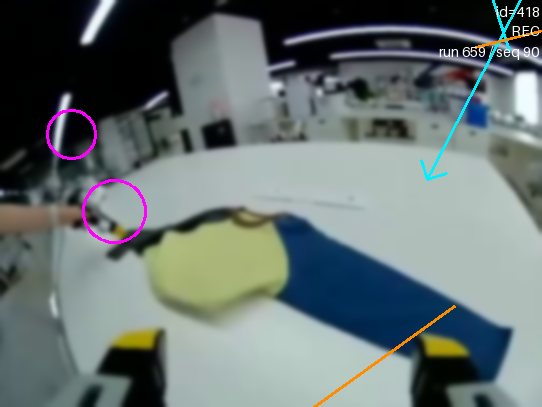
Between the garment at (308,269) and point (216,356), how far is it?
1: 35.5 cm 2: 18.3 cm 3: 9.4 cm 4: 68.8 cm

2

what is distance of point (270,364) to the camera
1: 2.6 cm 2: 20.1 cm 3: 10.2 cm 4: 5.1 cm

2

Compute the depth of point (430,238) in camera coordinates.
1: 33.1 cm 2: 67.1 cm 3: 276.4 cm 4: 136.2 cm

1

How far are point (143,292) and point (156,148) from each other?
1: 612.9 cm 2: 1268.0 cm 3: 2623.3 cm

1

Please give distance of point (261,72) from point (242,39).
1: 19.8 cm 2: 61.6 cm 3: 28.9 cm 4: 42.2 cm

2

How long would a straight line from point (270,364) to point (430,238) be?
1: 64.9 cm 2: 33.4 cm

2

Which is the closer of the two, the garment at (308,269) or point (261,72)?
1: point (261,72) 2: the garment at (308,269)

2

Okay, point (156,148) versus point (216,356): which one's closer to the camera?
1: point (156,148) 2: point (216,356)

2

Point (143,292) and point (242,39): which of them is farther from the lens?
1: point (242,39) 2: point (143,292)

1

